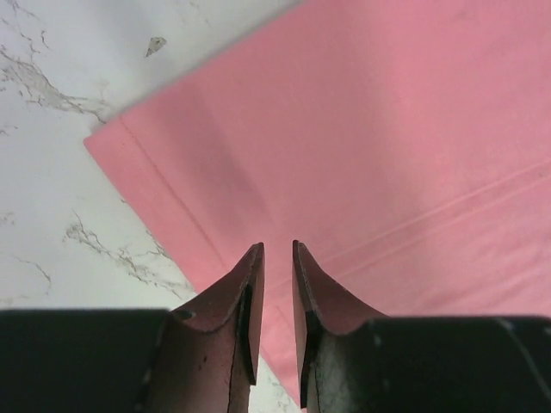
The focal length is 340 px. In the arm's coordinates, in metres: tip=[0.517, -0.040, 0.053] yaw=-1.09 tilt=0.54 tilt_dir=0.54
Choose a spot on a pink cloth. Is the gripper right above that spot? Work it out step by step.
Pink cloth: pixel (387, 129)
Spot straight below the gripper: (280, 217)
Gap right in the image ~ 0.055 m
Gap up in the image ~ 0.047 m
Image right, in the arm's axes = (cos(yaw), sin(yaw)) = (cos(-1.09), sin(-1.09)) = (0.462, -0.887)
Image up, in the arm's axes = (-sin(yaw), cos(yaw)) = (0.887, 0.462)
Move = gap right * image right + gap up * image up = 0.055 * (0.462, -0.887) + 0.047 * (0.887, 0.462) = (0.067, -0.027) m
New position = tip + move = (0.517, -0.040) + (0.067, -0.027) = (0.584, -0.067) m
Length of the move = sqrt(0.067**2 + (-0.027)**2) = 0.072 m
Lined up (within 0.02 m)? 0.072 >= 0.02, so no
